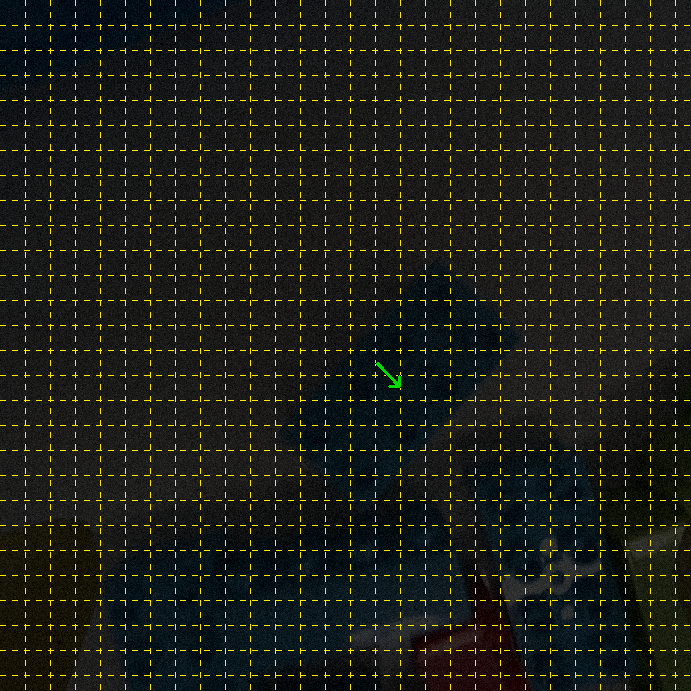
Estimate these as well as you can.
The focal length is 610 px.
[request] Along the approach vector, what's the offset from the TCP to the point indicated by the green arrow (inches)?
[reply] 2.8 inches.
